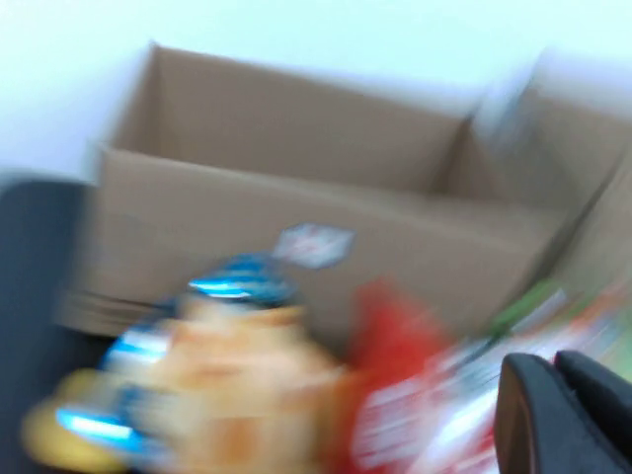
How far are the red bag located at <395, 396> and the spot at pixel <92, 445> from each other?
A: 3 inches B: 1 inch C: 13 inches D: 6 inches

D

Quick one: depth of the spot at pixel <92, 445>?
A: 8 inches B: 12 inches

B

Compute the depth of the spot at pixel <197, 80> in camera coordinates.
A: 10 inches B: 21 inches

B

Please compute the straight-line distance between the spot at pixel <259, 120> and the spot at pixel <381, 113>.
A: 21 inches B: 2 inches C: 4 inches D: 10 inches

C

